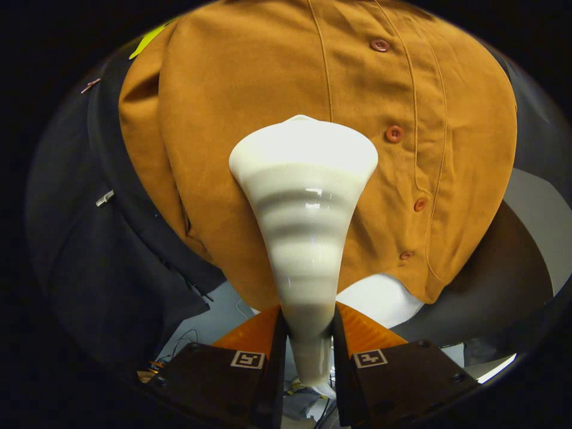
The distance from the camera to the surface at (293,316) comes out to 11.2 cm.
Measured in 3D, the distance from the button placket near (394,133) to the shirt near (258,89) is 11.4 cm.
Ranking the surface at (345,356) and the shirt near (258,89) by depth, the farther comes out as the shirt near (258,89).
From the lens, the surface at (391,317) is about 31.8 cm away.
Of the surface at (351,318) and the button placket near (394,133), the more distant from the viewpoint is the button placket near (394,133).
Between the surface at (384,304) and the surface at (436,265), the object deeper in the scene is the surface at (384,304).
